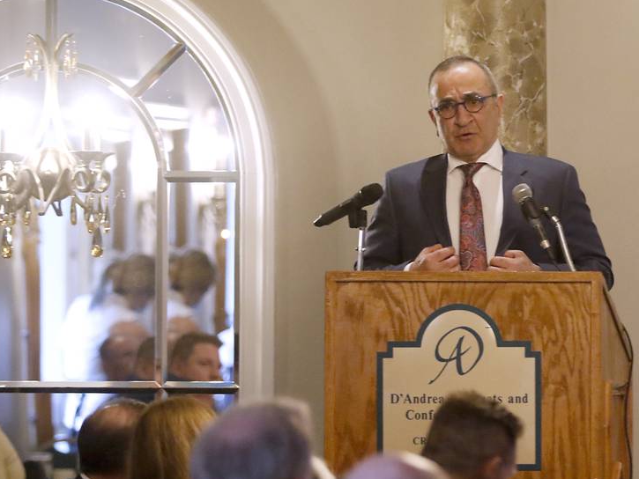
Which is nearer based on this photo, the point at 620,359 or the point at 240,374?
the point at 620,359

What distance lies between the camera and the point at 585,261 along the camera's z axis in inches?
301

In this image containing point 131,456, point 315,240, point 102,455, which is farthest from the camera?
point 315,240

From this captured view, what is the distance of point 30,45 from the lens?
11.9 metres

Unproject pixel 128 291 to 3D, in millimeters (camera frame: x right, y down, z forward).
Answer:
(-974, 263, 11938)

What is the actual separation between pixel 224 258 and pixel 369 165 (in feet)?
3.22

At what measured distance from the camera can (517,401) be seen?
6.10 m

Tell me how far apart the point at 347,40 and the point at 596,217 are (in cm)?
153

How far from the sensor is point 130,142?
12.0 m

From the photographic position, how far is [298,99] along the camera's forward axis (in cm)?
1148

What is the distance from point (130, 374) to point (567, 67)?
2.70 metres

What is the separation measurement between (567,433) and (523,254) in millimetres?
780

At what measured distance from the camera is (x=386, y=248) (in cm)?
817

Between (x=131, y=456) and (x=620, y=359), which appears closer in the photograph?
(x=131, y=456)

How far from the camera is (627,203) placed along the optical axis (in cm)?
1114

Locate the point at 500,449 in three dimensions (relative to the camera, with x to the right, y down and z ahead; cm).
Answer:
(32, 38, 419)

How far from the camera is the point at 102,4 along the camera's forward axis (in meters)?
12.0

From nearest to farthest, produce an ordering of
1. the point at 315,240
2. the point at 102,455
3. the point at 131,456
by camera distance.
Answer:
the point at 131,456, the point at 102,455, the point at 315,240

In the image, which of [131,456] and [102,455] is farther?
[102,455]

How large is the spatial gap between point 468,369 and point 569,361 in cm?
27

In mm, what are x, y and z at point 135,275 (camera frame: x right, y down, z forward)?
(-939, 182, 11946)

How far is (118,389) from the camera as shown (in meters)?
11.9

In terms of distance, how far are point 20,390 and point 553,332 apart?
6089 millimetres
